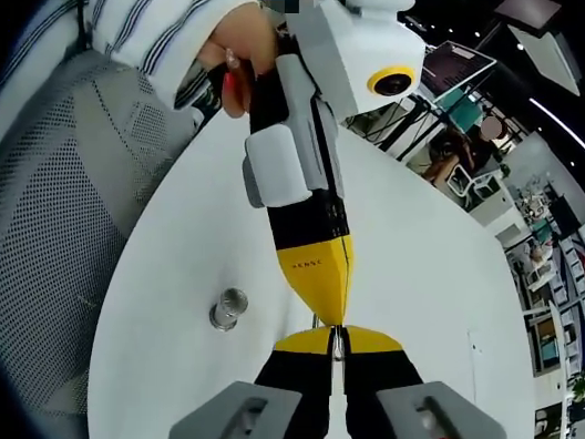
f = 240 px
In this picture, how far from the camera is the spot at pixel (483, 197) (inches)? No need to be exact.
About 102 inches.

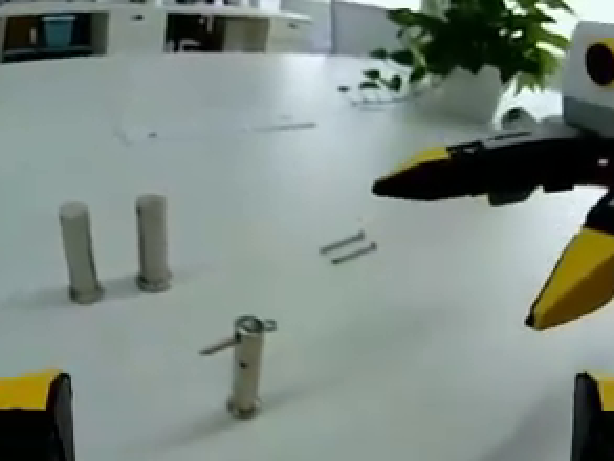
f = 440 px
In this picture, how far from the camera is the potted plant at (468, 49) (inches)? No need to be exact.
About 31 inches.

